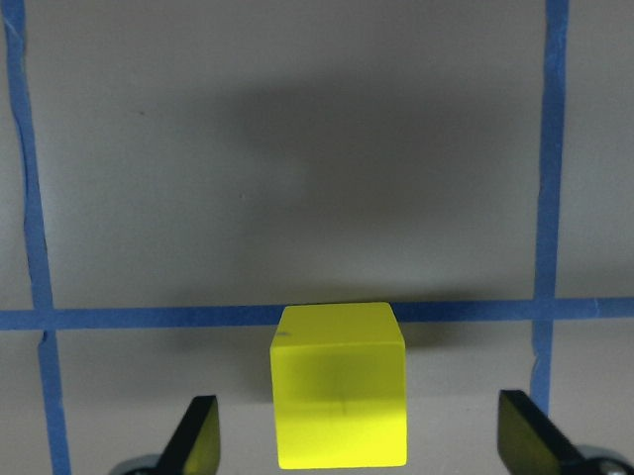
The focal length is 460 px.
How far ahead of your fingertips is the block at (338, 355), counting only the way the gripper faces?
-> 0.9 cm.
